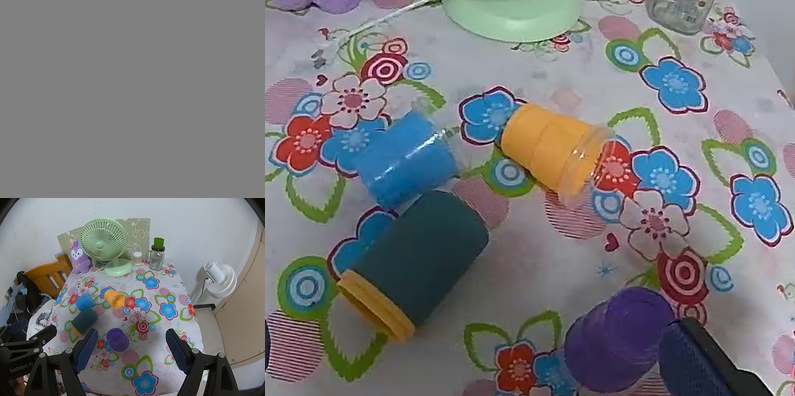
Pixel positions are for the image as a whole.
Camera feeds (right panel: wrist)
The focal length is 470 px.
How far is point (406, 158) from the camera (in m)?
0.369
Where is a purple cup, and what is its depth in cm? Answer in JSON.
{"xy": [618, 337], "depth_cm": 26.9}
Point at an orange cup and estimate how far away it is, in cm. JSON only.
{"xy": [553, 151], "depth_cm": 37.3}
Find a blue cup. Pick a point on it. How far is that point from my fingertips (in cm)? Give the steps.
Where the fingertips would meet: at (460, 300), depth ≈ 13.1 cm
Blue cup: at (408, 162), depth ≈ 36.9 cm
Forward = object depth - fingertip depth = 36.9 - 13.1 = 23.8 cm
Right of the fingertips ≈ -4.1 cm
Down from the fingertips ≈ -4.7 cm
Total distance = √(forward² + right² + down²) = √(23.8² + (-4.1)² + (-4.7)²) = 24.6 cm
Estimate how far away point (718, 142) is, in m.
0.456
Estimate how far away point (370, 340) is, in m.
0.344
